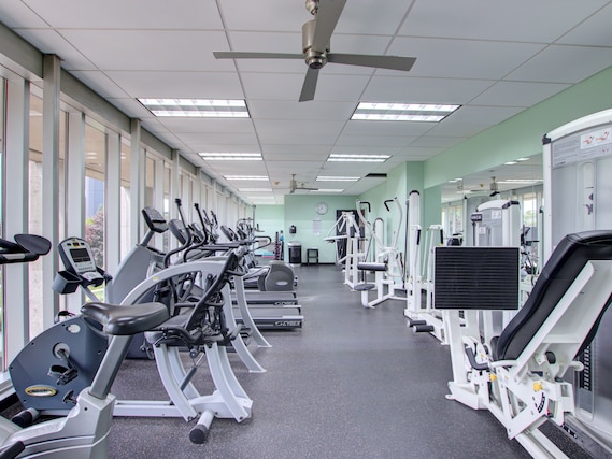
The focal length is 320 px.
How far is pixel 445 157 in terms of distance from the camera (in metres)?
5.81

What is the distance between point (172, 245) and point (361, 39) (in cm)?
534

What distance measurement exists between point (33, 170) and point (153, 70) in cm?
178

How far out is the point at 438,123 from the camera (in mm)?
4346

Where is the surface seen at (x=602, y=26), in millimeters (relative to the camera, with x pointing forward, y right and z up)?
(2311, 2072, 1420)

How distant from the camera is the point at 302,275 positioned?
30.7 feet

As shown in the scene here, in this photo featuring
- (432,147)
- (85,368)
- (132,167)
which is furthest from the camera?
(432,147)

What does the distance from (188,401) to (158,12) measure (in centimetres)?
262

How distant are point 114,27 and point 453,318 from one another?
3.25m

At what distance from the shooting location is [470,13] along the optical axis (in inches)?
84.9

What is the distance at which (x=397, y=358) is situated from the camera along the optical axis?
129 inches

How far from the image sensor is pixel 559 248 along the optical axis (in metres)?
1.48

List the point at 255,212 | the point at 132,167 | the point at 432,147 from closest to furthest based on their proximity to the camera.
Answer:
the point at 132,167 → the point at 432,147 → the point at 255,212

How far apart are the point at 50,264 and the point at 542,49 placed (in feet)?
14.4

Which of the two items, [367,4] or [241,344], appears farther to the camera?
[241,344]

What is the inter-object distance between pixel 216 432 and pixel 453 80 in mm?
3505

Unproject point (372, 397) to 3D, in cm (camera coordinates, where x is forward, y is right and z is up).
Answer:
(250, 51, -129)

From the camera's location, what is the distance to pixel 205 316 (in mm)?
2357

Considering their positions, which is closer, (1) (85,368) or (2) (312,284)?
(1) (85,368)

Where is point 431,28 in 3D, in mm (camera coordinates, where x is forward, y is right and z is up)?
(2326, 893, 1431)

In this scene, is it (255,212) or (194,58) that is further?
(255,212)

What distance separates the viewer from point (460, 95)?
3.45 m

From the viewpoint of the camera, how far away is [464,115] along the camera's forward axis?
4061 millimetres
